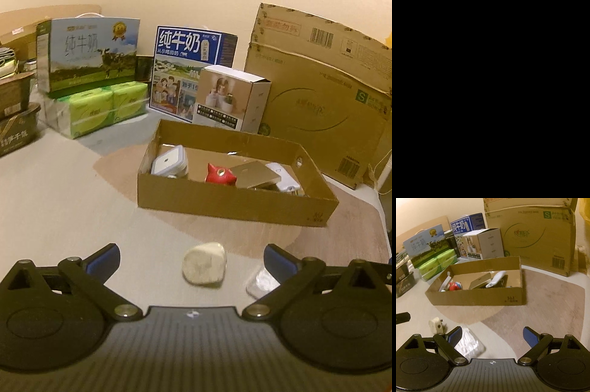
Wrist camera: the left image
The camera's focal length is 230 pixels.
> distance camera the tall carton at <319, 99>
Close to 45.2cm.
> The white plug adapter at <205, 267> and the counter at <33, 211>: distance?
Roughly 27.7cm.
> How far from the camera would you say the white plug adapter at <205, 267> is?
Somewhere near 24.5cm.
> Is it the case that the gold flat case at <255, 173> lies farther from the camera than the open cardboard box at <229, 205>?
Yes.
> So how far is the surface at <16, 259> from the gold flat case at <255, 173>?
Around 41.7cm, point to point.
